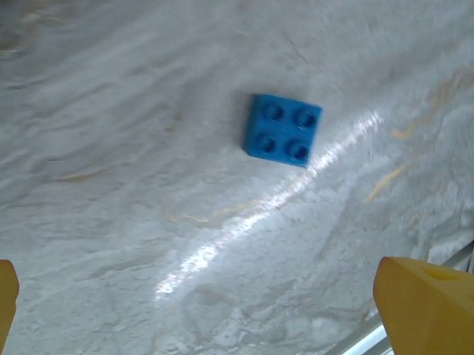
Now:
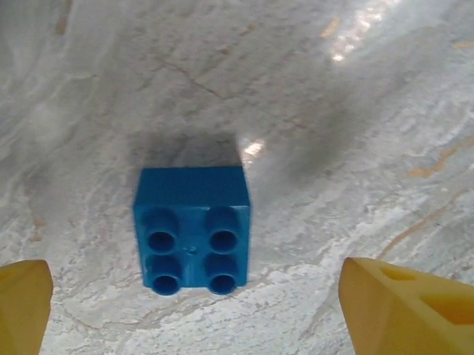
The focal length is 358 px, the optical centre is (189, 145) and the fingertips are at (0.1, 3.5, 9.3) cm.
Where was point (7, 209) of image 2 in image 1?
[162, 103]
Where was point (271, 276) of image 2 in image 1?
[307, 195]
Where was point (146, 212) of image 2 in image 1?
[264, 101]
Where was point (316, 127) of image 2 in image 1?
[349, 92]
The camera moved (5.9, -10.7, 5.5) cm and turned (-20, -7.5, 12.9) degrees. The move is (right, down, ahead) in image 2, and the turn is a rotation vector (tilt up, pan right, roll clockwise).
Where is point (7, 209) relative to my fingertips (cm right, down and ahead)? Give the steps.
Same point in image 1: (162, 103)
Lens distortion: small
With the camera's turn undone = (162, 103) rotated by (20, 7.5, -12.9) degrees = (184, -31)
Disparity in y = -31 - 209 = -240 px
Pixels from centre = -31 - 145 = -176 px
Depth = (focal length × move down - pixels from centre × move ahead) / disparity = (358 × (-10.7) - (-176) × 5.5) / (-240) = (-3830.6 - (-968)) / (-240) = -2862.6 / (-240) = 11.9 cm
Right of the camera = (x - centre x) × depth / focal length = (7 - 189) × 11.9 / 358 = -6.0 cm
Down from the camera = (y - centre y) × depth / focal length = (209 - 145) × 11.9 / 358 = 2.1 cm
From the fingertips = (right, down, depth) - fingertips = (-6.0, 2.1, 11.9) - (0.1, 3.5, 9.3) = (-6.1, -1.4, 2.6) cm
Between the fingers? no
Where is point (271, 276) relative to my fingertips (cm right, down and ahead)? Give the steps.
Same point in image 1: (307, 195)
Lens distortion: small
With the camera's turn undone = (307, 195) rotated by (20, 7.5, -12.9) degrees = (360, 33)
Disparity in y = 33 - 276 = -243 px
Pixels from centre = 33 - 145 = -112 px
Depth = (focal length × move down - pixels from centre × move ahead) / disparity = (358 × (-10.7) - (-112) × 5.5) / (-243) = (-3830.6 - (-616)) / (-243) = -3214.6 / (-243) = 13.2 cm
Right of the camera = (x - centre x) × depth / focal length = (271 - 189) × 13.2 / 358 = 3.0 cm
Down from the camera = (y - centre y) × depth / focal length = (276 - 145) × 13.2 / 358 = 4.8 cm
From the fingertips = (right, down, depth) - fingertips = (3.0, 4.8, 13.2) - (0.1, 3.5, 9.3) = (2.9, 1.3, 3.9) cm
Between the fingers? no
